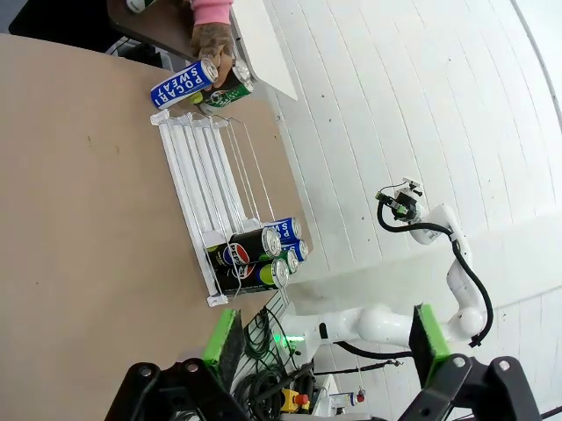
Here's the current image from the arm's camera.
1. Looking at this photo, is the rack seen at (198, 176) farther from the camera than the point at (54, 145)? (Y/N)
Y
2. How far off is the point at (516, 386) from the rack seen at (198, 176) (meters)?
Roughly 0.63 meters in a straight line.
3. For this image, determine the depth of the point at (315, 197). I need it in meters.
Approximately 2.06 meters.
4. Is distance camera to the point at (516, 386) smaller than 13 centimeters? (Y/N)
Y
